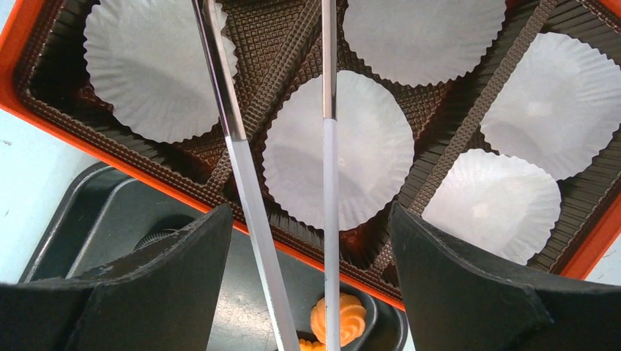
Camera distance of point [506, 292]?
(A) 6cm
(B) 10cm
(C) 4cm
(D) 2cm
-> (A) 6cm
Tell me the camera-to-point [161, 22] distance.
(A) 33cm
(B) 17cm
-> (B) 17cm
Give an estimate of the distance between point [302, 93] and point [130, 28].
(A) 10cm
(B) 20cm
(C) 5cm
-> (A) 10cm
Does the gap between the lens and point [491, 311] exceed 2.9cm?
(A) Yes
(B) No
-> (A) Yes
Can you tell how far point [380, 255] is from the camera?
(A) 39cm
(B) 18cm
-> (B) 18cm
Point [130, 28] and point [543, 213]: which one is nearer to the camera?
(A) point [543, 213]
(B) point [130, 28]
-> (B) point [130, 28]
